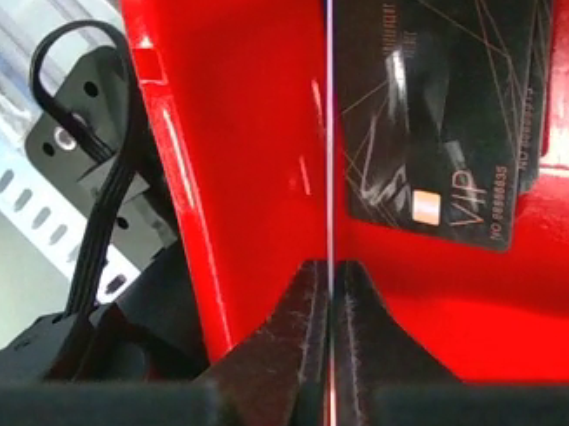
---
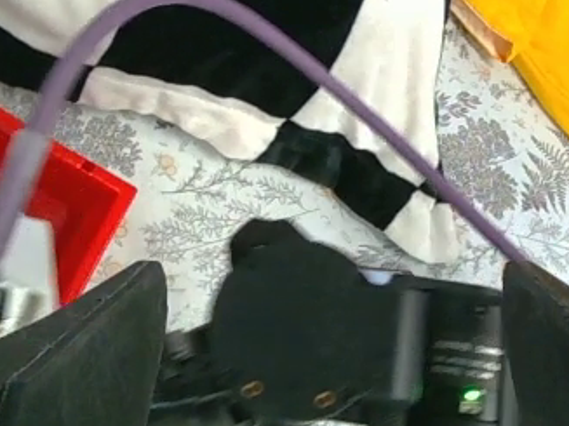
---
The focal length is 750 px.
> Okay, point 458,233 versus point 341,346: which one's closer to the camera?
point 341,346
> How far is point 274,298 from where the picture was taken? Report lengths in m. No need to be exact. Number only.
0.24
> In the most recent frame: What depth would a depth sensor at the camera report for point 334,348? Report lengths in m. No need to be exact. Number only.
0.23
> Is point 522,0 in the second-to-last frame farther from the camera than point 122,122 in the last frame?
No
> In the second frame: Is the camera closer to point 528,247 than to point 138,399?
No
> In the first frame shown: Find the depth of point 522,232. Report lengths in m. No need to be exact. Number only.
0.23
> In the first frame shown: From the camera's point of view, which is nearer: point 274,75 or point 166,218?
point 274,75
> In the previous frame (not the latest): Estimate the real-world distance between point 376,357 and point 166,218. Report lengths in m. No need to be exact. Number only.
0.21
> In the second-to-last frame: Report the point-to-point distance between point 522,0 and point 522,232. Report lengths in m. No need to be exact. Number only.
0.08
